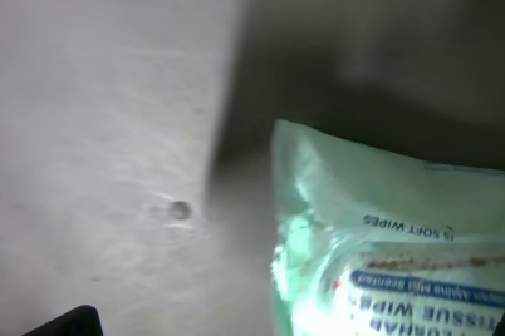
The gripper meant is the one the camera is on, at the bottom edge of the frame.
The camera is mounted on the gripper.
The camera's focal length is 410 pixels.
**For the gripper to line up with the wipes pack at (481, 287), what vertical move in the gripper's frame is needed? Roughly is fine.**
up by 6 millimetres

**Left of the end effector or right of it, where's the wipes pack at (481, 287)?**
right

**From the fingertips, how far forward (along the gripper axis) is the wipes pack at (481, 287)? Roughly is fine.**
9 millimetres

